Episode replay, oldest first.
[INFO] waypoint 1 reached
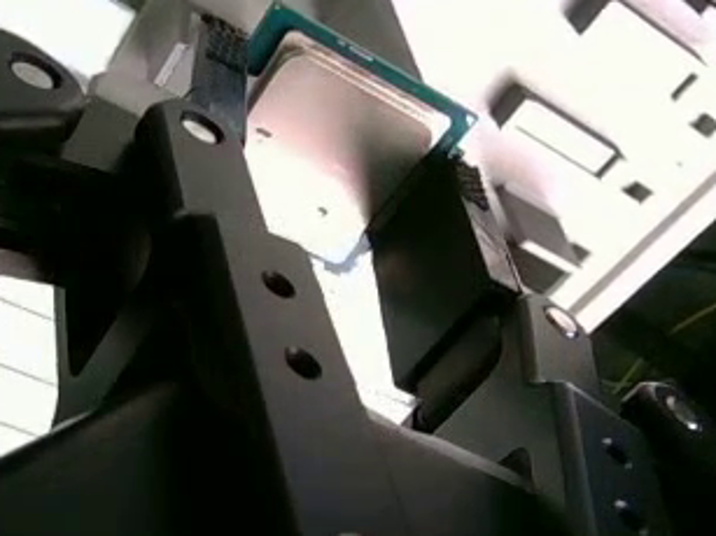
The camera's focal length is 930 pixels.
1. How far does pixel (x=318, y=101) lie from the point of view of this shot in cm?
14.8
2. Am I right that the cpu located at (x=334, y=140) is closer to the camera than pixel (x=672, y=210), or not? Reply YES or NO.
YES
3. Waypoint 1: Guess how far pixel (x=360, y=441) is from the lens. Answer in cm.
8.0
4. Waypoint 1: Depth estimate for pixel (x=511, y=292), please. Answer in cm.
13.4
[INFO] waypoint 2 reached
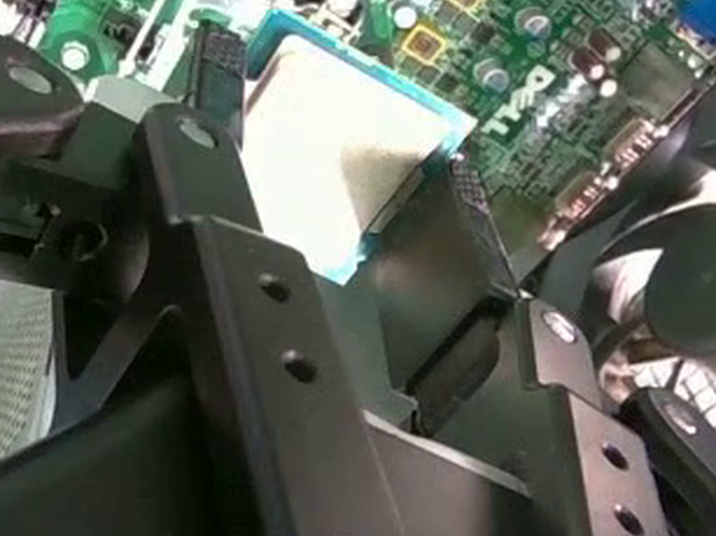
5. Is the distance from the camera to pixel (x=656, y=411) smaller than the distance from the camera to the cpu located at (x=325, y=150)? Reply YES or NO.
YES
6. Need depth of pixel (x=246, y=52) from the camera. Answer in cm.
14.4
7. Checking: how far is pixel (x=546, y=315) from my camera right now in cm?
13.1
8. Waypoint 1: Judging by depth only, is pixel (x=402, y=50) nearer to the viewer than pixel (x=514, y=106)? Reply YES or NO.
YES
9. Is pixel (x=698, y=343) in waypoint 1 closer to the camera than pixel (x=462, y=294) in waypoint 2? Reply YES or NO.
NO
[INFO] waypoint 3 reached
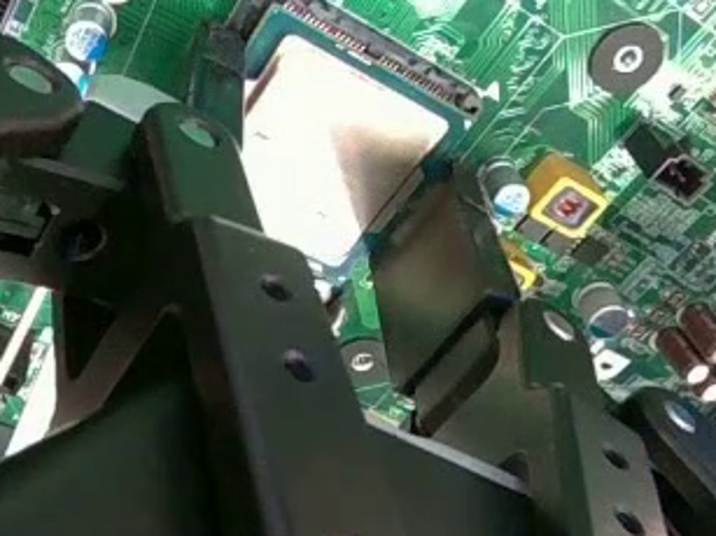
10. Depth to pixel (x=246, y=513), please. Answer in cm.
6.9
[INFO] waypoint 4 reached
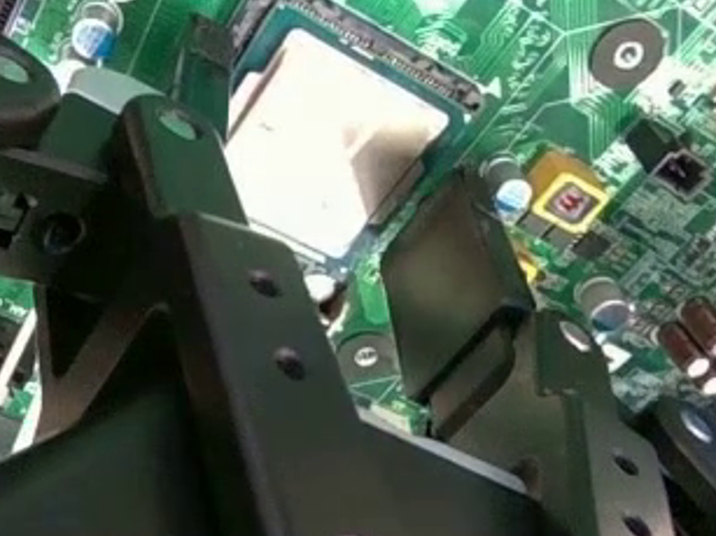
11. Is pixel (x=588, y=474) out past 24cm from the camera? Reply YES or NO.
NO
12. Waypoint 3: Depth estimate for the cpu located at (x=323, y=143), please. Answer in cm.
15.2
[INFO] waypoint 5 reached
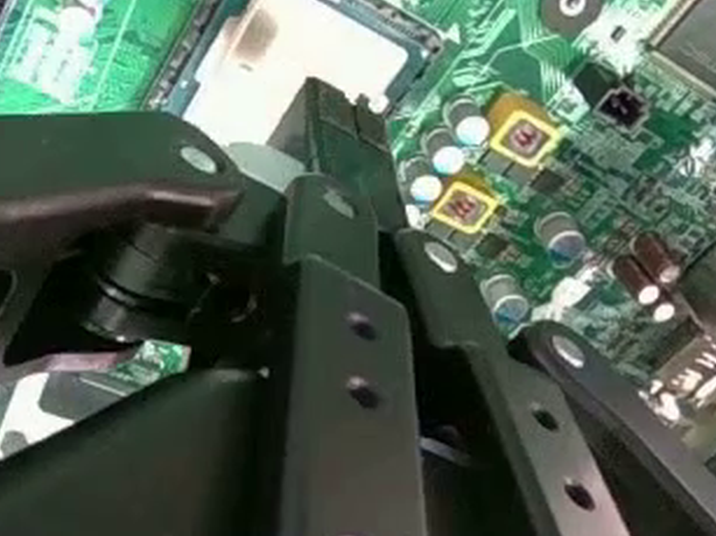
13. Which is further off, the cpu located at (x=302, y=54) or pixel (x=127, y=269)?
cpu located at (x=302, y=54)
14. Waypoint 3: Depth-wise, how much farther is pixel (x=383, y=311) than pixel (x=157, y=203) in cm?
5.6
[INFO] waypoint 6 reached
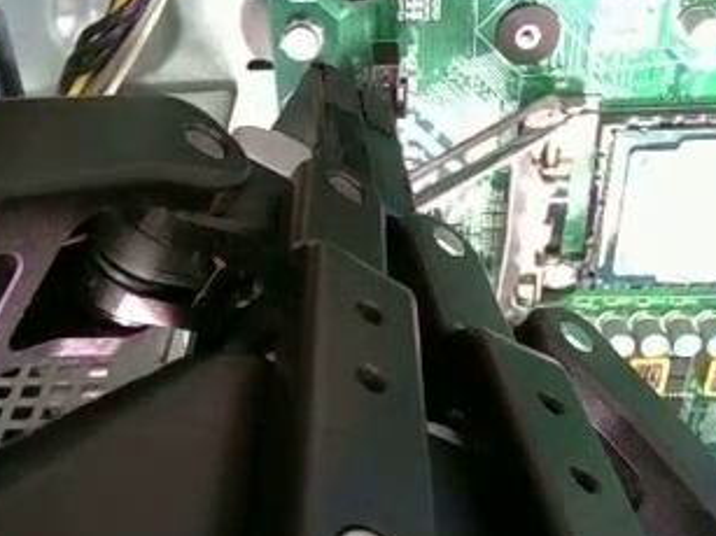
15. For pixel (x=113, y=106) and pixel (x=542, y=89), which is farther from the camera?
pixel (x=542, y=89)
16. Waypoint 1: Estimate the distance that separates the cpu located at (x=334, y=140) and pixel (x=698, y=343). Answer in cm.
163.9
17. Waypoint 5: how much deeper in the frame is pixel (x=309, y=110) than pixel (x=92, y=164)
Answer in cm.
5.6
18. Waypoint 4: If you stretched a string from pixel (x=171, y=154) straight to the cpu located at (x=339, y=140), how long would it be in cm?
4.9
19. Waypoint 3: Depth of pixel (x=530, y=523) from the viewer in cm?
9.5
